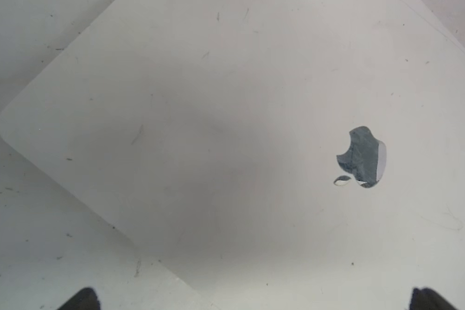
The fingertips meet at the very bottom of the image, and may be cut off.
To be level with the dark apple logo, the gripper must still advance 9.1 centimetres.
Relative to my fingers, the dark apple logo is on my right.
